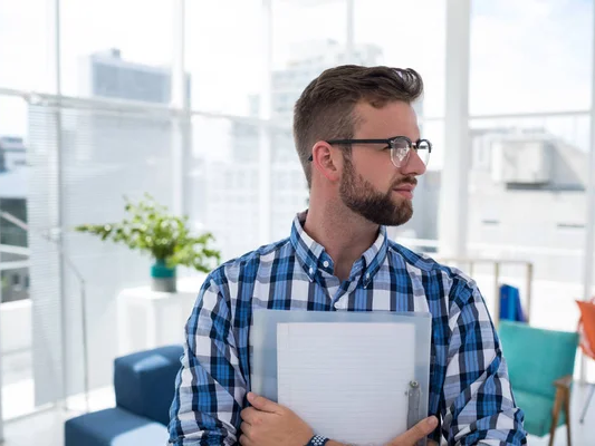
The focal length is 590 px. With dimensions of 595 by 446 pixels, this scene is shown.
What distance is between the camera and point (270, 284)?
123 cm

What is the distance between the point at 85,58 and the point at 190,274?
2227 millimetres

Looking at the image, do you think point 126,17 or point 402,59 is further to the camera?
point 402,59

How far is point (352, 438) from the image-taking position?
1122 millimetres

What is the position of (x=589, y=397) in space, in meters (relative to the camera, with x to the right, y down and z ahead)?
(2.24, 1.34, 4.59)

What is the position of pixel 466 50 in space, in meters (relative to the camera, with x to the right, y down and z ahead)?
(1.59, -1.62, 5.60)

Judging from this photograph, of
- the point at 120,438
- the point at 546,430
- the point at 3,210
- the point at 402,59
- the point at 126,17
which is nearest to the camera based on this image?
the point at 120,438

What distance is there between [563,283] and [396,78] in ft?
16.1

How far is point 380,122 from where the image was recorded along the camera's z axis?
47.2 inches

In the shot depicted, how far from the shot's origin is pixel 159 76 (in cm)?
530

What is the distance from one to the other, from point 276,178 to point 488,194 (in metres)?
2.36

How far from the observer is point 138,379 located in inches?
106

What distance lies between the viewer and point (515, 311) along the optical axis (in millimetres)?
5156

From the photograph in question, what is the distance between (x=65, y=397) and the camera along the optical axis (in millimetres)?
4563

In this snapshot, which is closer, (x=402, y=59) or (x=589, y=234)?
(x=589, y=234)

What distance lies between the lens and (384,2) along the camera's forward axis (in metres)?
6.34

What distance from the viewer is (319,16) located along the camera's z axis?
666 centimetres

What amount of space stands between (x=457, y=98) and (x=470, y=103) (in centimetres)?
20

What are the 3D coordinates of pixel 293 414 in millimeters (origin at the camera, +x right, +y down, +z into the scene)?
(-8, 358, 1105)

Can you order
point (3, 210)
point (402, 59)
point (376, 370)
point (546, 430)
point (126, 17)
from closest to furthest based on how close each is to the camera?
point (376, 370), point (546, 430), point (3, 210), point (126, 17), point (402, 59)

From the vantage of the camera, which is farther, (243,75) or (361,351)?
(243,75)

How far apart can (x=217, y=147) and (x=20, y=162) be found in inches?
85.4

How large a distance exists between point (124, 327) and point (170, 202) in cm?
129
